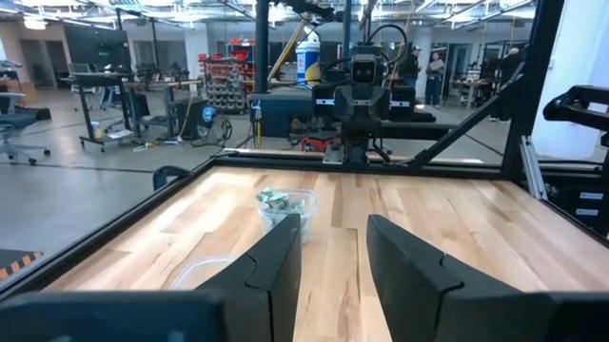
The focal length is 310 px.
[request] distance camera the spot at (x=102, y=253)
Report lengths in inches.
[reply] 13.5 in
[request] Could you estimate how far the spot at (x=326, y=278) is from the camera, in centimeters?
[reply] 31.2 cm
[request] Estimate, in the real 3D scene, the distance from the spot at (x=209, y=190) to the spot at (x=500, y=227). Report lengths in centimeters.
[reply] 41.4 cm
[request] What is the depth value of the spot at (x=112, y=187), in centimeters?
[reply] 217.6 cm
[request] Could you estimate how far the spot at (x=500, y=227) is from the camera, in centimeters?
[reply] 39.5 cm
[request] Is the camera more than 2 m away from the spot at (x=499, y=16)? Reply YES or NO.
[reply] YES
